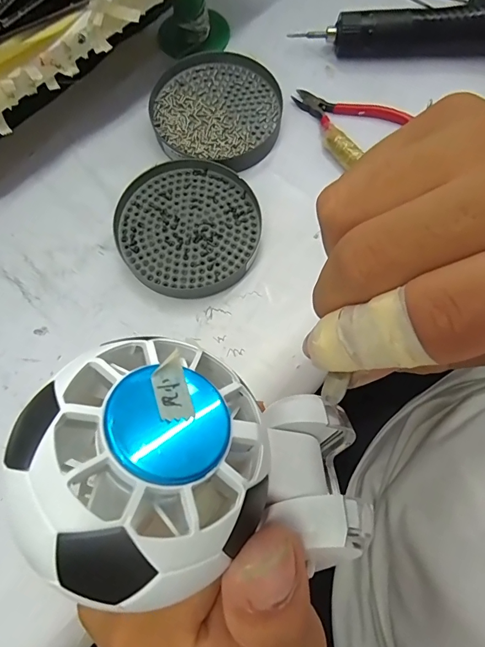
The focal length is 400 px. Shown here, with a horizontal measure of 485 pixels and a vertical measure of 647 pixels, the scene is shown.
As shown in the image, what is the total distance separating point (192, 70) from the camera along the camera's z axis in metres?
0.364

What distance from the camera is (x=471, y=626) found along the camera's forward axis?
21.8cm

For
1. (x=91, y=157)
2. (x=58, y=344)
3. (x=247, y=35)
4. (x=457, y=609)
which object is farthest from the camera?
(x=247, y=35)

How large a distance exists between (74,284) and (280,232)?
0.561ft

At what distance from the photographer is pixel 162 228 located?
0.318 m

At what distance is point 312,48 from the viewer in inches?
14.84

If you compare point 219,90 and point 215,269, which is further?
point 219,90

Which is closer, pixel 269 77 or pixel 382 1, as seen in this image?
pixel 269 77

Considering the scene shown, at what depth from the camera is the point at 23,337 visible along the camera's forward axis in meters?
0.305

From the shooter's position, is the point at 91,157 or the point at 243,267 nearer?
the point at 243,267

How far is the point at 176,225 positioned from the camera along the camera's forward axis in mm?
320

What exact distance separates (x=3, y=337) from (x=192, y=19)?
324 mm

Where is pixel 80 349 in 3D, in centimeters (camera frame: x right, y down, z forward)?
(-12.2, 2.0, 30.1)

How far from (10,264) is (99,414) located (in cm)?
29.3

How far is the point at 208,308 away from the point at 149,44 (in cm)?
27.0

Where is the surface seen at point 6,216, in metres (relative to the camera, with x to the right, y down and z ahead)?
(-0.196, -0.088, 0.331)

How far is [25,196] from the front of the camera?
13.21 inches

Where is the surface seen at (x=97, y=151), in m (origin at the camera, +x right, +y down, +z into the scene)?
(-0.127, -0.151, 0.351)

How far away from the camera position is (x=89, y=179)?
13.51 inches

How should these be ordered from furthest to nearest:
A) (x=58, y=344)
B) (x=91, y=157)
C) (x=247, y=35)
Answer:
(x=247, y=35), (x=91, y=157), (x=58, y=344)

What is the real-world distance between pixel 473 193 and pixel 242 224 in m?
0.236

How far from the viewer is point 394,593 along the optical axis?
11.31 inches

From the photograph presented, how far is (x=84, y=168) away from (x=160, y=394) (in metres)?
0.320
